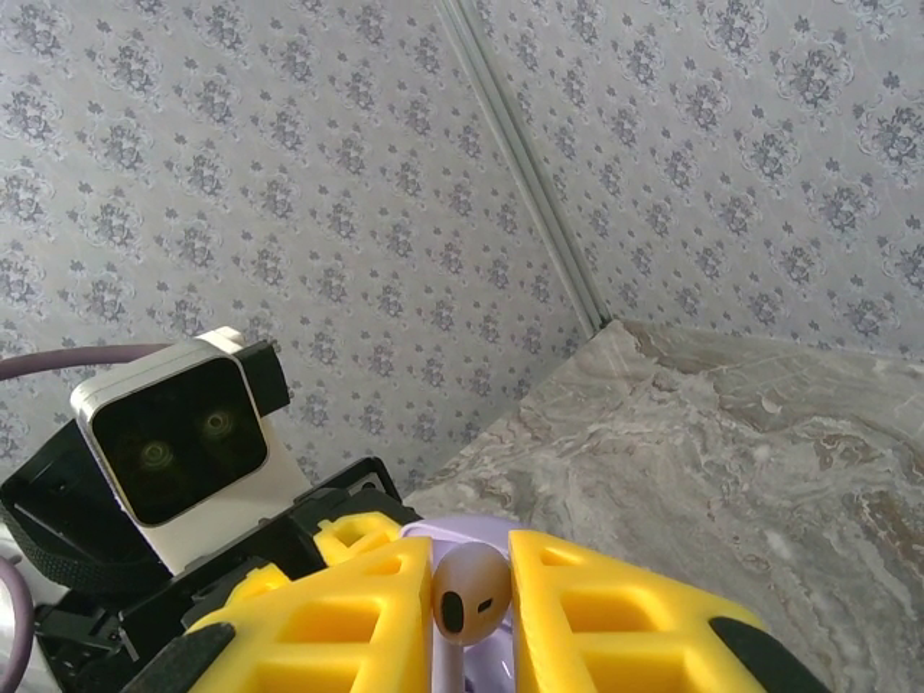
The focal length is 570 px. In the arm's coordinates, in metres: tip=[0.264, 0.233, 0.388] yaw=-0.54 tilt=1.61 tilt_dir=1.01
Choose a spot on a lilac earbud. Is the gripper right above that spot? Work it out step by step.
Lilac earbud: at (471, 589)
Spot straight below the gripper: (470, 560)
Error right in the picture ≈ 0.002 m
Error up in the picture ≈ -0.011 m
Picture right, in the arm's axes = (cos(yaw), sin(yaw)) = (cos(-0.54), sin(-0.54)) = (0.858, -0.514)
Picture up, in the arm's axes = (-sin(yaw), cos(yaw)) = (0.514, 0.858)
Move = error right * picture right + error up * picture up = 0.002 * (0.858, -0.514) + (-0.011) * (0.514, 0.858) = (-0.004, -0.010) m
New position = tip + move = (0.264, 0.233) + (-0.004, -0.010) = (0.260, 0.223) m
Distance to move = sqrt((-0.004)^2 + (-0.010)^2) = 0.011 m
Lined up (within 0.02 m)? 0.011 < 0.02, so yes
